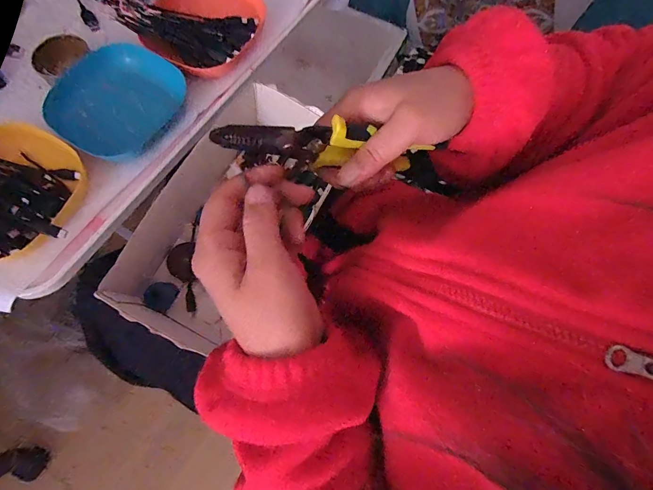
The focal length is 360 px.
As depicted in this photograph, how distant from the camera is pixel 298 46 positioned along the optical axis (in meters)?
0.984

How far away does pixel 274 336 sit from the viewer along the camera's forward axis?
0.640 feet

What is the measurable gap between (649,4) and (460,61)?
0.618 m

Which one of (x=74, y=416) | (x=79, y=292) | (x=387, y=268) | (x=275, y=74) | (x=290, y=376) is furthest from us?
(x=275, y=74)

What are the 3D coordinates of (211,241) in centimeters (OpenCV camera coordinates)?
(-6.6, -0.2, 20.5)

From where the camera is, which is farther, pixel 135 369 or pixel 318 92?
pixel 318 92

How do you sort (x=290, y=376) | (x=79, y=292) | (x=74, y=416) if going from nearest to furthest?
(x=290, y=376)
(x=79, y=292)
(x=74, y=416)

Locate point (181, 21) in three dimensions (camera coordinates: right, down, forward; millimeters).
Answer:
(-172, -266, 425)

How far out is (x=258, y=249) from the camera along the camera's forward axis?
7.87 inches

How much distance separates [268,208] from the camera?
21.4 cm

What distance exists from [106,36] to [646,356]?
60.5 cm

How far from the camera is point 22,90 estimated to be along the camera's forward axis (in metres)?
0.431

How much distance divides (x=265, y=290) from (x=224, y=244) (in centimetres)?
3.8

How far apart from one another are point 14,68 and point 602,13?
0.906 m

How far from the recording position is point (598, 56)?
10.73 inches

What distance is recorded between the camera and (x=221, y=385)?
8.41 inches

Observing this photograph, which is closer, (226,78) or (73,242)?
(73,242)

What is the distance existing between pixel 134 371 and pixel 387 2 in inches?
34.87

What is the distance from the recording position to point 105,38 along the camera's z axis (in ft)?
1.500

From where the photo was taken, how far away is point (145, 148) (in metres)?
0.409

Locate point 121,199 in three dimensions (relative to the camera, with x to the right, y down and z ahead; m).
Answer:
(-0.227, -0.050, 0.396)

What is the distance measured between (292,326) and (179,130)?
0.328 meters

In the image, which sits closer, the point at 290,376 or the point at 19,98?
the point at 290,376
